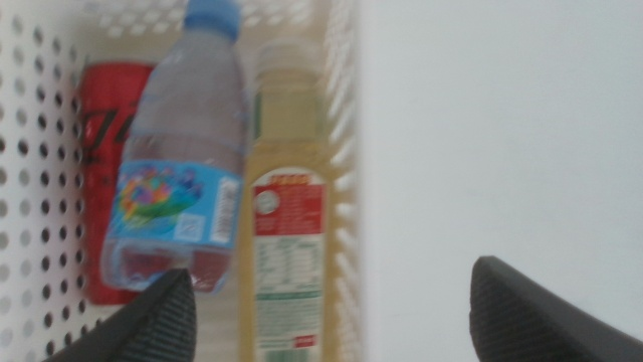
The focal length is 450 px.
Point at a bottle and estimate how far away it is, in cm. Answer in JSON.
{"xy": [175, 209], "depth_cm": 22.2}
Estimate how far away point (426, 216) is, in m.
0.337
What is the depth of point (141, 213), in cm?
22.3
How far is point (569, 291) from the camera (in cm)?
33.1
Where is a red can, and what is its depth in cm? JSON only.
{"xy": [113, 84], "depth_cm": 26.7}
